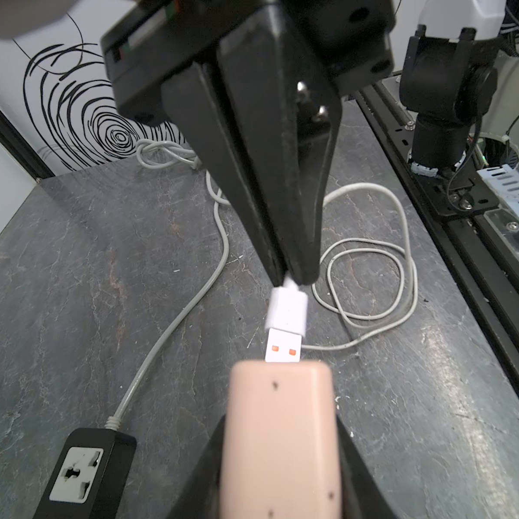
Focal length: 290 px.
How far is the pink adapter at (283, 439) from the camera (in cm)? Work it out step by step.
Physical size ≈ 2.6 cm
Opposite edges: (223, 439), (338, 439)
Size in pixels = 338 - 223 = 115 px
Depth = focal length · physical size / size in pixels = 290 · 2.6 / 115 = 6.6 cm
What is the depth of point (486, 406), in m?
0.228
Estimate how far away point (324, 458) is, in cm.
6.4
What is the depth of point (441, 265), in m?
0.311
